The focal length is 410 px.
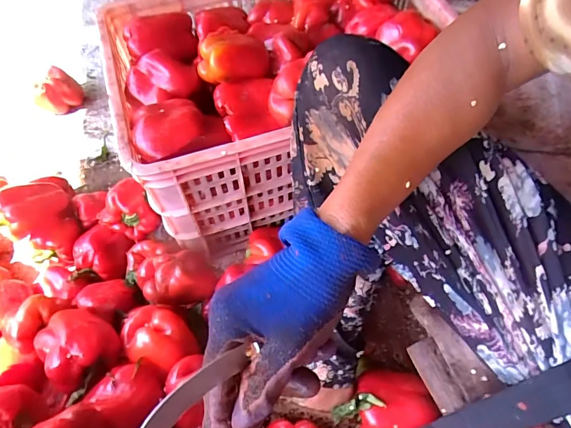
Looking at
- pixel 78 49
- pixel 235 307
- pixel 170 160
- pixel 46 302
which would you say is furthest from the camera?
pixel 78 49

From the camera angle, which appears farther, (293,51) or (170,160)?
(293,51)

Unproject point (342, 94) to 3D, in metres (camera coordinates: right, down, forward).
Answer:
(0.047, -0.099, 0.339)

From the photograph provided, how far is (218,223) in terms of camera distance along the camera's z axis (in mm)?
644

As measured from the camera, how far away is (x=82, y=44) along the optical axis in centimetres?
100.8

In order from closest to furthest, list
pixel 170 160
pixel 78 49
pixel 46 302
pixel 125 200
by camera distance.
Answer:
pixel 170 160
pixel 46 302
pixel 125 200
pixel 78 49

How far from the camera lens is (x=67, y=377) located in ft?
1.631

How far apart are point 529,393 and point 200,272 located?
0.414 meters

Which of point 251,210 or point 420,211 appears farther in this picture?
point 251,210

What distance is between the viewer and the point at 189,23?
664mm

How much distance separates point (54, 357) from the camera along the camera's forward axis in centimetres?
50.3

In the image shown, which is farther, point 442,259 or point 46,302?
point 46,302

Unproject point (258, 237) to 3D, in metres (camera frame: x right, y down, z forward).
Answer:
(-0.043, 0.038, 0.668)

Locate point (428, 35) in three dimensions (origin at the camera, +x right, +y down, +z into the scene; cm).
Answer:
(19.9, -24.9, 57.0)

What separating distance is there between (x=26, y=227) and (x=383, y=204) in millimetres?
594

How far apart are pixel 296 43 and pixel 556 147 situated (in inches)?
22.85

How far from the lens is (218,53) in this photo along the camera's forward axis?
0.538 meters

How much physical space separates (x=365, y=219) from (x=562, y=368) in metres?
0.203

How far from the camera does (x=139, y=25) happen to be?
1.983 ft

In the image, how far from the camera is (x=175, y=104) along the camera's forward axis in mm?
517

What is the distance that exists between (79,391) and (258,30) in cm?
55.7

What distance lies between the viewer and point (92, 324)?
0.530 m

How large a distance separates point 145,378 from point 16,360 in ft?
0.677
